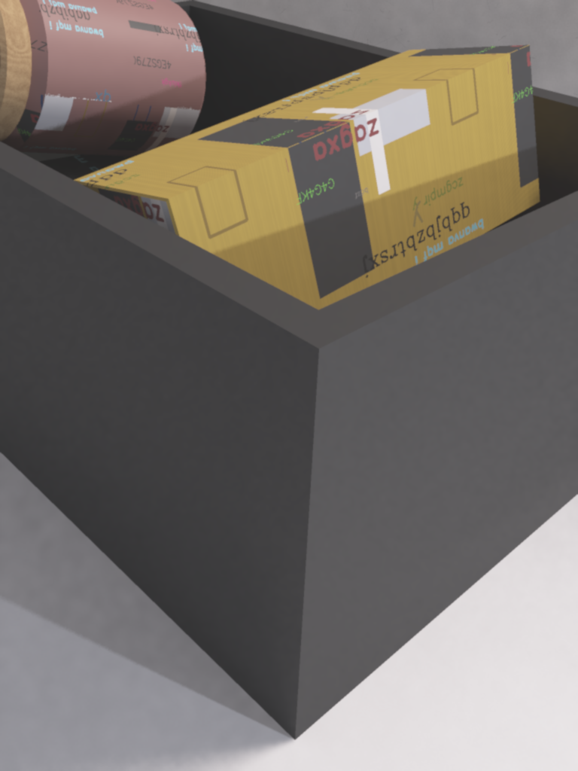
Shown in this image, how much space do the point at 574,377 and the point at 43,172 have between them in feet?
0.74

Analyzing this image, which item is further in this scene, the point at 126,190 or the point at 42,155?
the point at 42,155

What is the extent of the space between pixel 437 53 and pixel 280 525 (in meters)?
0.26

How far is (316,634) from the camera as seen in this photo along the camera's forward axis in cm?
27.7

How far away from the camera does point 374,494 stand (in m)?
0.26

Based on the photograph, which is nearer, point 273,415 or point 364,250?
point 273,415

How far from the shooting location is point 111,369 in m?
0.30

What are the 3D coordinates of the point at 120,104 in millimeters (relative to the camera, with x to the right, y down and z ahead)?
(-83, -138, 406)

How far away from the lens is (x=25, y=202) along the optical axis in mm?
298

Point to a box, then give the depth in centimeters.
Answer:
(350,172), 31.9 centimeters

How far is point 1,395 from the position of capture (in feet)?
1.30

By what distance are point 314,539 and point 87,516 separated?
160 millimetres

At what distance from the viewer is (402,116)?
328 mm

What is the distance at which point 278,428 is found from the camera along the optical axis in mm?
234

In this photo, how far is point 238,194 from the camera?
0.29 metres

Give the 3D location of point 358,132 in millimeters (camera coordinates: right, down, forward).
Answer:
(27, -97, 316)

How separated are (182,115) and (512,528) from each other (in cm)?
26.8

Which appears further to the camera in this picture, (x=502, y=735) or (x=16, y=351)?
(x=16, y=351)
